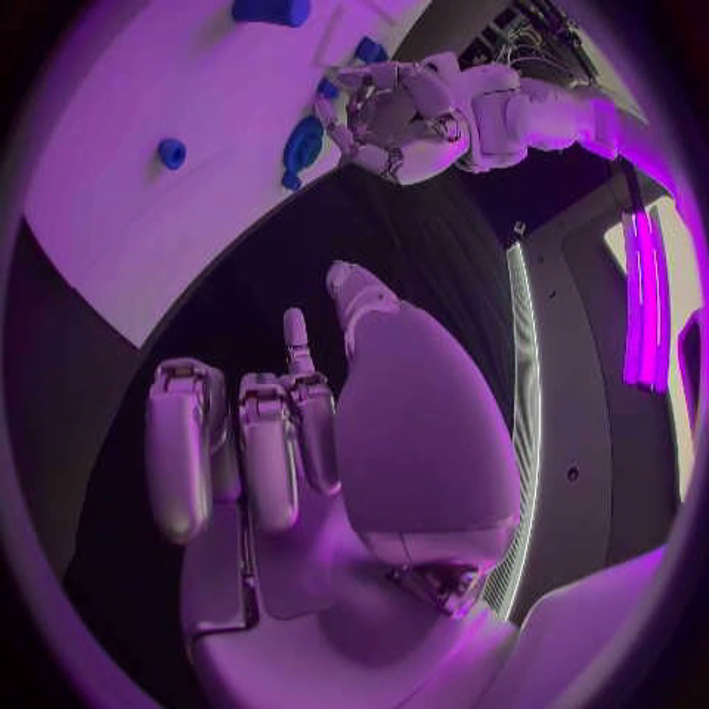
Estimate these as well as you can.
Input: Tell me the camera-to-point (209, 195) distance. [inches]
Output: 5.1in
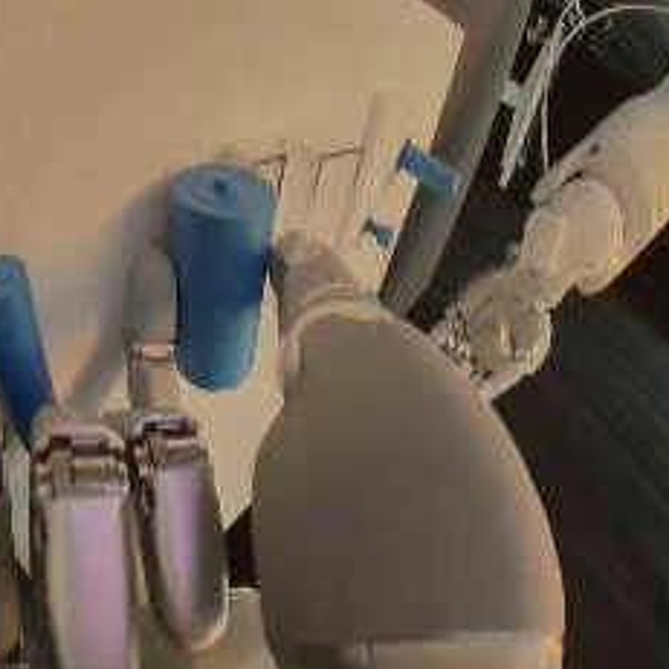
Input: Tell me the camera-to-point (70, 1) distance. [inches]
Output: 2.5in
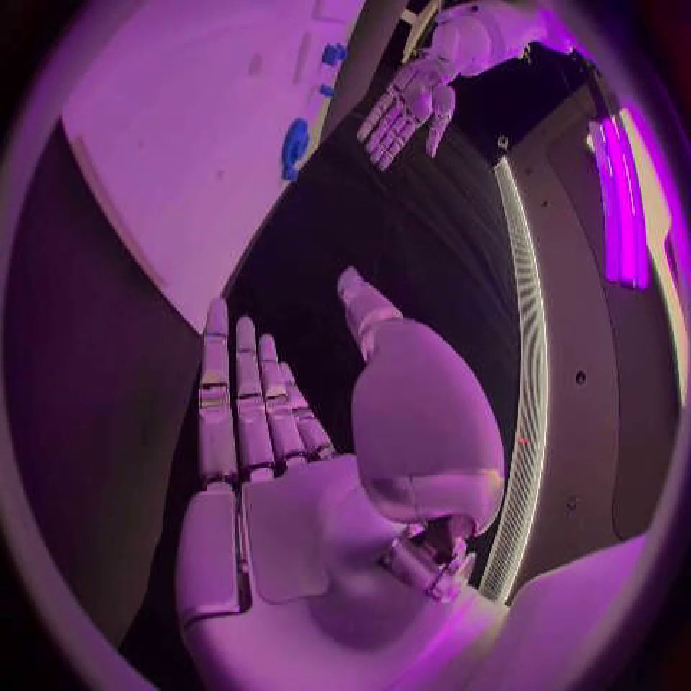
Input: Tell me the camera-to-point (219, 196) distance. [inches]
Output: 5.9in
